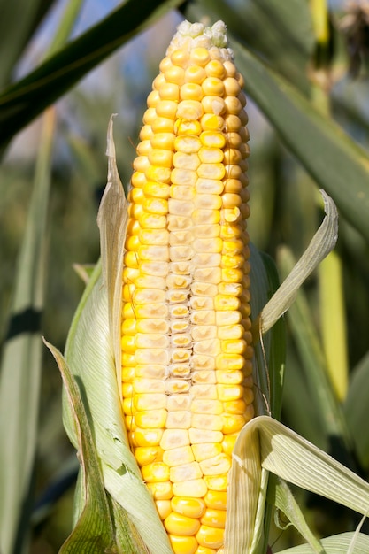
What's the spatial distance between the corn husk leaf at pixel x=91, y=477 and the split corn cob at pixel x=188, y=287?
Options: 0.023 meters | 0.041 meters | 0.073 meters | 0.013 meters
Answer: 0.073 meters
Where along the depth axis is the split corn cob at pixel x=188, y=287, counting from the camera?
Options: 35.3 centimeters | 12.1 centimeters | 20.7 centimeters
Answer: 35.3 centimeters
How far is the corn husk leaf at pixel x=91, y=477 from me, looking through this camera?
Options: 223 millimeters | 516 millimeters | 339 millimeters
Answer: 339 millimeters
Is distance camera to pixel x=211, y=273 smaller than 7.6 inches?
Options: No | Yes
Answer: No
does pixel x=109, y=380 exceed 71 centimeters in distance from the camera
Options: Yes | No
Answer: No
